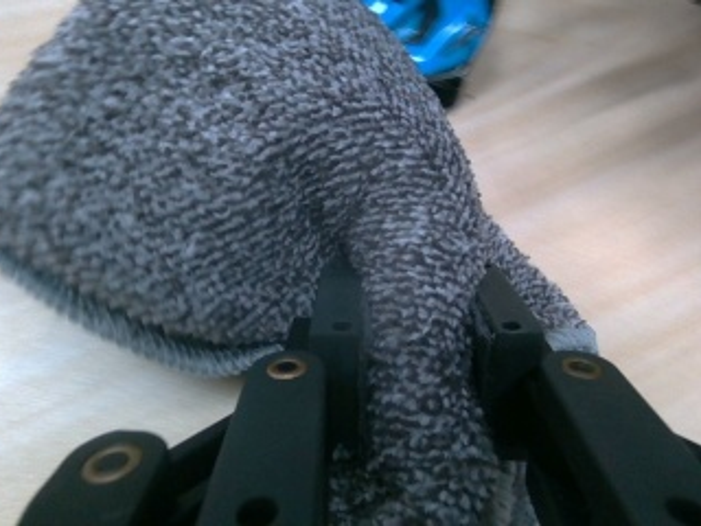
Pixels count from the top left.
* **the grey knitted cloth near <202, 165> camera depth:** 3 in.
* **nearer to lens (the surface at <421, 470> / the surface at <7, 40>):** The surface at <421, 470>.
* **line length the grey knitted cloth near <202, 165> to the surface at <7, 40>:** 4 in.
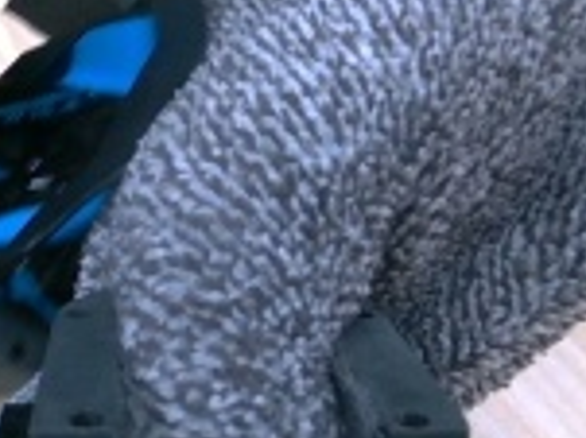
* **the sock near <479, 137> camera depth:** 4 in.
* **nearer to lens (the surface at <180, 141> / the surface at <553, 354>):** The surface at <180, 141>.
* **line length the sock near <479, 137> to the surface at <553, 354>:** 6 in.
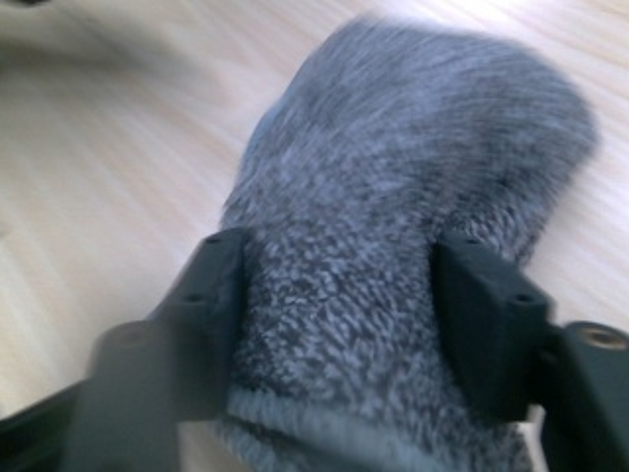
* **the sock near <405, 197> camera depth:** 4 in.
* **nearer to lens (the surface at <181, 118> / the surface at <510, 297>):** The surface at <510, 297>.
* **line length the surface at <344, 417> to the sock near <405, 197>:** 2 in.
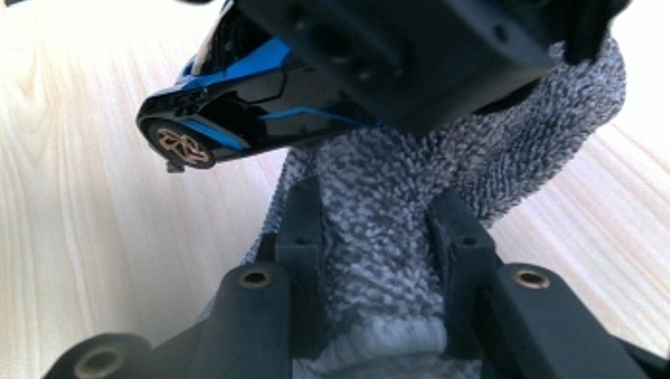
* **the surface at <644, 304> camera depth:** 7 in.
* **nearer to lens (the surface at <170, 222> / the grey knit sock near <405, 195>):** The grey knit sock near <405, 195>.
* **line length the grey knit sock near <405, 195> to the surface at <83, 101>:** 11 in.
